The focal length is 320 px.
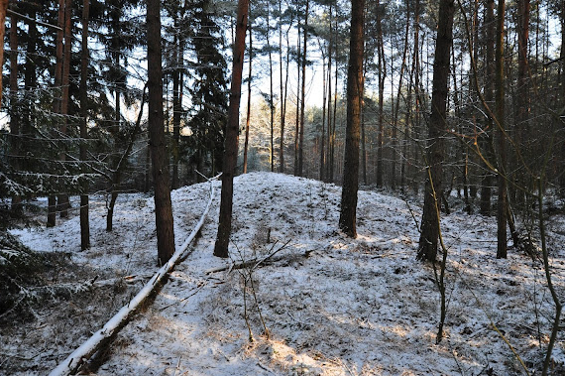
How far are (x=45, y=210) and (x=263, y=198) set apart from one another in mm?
7063

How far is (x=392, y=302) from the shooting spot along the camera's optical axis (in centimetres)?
513

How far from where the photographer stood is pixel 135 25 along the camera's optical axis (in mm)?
8608

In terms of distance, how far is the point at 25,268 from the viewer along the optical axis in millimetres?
4560

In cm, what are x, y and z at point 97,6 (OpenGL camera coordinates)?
(-721, 709, -1260)

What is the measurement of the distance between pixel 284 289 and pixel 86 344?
3.00 m

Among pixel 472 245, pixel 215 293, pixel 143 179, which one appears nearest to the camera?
pixel 215 293

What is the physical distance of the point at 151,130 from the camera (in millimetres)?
6693

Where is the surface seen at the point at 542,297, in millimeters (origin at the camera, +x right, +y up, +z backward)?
(4278, -1791, -5041)

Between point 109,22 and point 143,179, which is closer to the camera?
point 109,22

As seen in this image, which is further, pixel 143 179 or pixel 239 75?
pixel 143 179

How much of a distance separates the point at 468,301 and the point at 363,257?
2421 mm

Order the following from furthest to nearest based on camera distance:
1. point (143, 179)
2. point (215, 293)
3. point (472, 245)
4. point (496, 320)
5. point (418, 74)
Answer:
point (143, 179) > point (472, 245) > point (215, 293) > point (496, 320) > point (418, 74)

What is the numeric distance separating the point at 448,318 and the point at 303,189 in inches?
329

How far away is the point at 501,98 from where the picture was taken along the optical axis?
6721 mm

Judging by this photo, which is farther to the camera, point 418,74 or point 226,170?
point 226,170

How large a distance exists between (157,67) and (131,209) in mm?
7539

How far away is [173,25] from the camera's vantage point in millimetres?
10036

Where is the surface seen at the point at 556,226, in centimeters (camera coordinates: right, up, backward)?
(851, -120, -949)

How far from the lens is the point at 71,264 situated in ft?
23.0

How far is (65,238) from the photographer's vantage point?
990cm

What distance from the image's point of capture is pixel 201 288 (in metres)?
5.70

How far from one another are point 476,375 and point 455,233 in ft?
23.1
